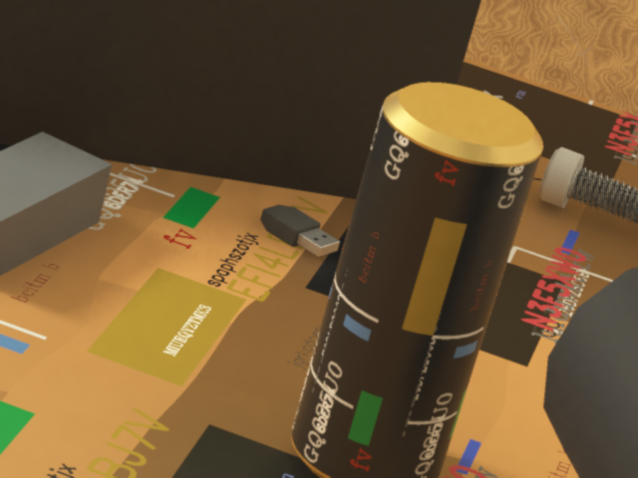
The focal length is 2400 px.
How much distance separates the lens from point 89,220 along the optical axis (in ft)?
3.034

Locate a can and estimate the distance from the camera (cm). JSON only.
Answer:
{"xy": [415, 283], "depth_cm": 76.4}

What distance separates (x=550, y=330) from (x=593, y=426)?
27.4 centimetres

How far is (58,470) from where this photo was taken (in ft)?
2.536

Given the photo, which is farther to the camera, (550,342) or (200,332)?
(550,342)

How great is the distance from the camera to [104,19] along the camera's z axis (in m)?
0.954

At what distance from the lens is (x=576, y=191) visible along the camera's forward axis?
3.427 feet

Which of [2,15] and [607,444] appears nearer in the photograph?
[607,444]

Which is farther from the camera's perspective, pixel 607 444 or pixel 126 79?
pixel 126 79

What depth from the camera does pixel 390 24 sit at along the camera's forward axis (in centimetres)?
97.3

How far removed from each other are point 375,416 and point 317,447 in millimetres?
26

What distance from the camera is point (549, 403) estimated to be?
2.325ft

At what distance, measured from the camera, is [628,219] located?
1059mm

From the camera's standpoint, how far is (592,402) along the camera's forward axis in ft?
2.221

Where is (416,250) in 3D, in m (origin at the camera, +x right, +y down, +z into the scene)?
(0.031, 0.004, 0.759)

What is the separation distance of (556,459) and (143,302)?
0.162 m

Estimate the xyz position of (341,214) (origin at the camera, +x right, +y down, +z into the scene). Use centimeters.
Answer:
(0.9, -1.0, 99.3)

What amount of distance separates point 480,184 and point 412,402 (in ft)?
0.267
